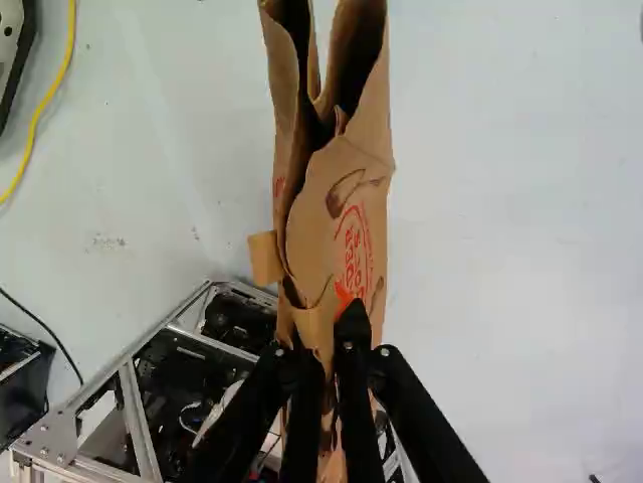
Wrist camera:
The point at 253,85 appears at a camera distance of 23.9 in.
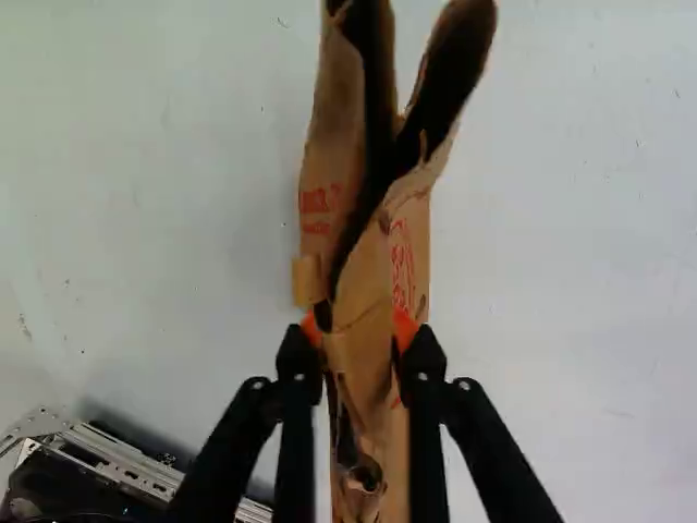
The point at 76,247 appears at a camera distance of 15.1 in.
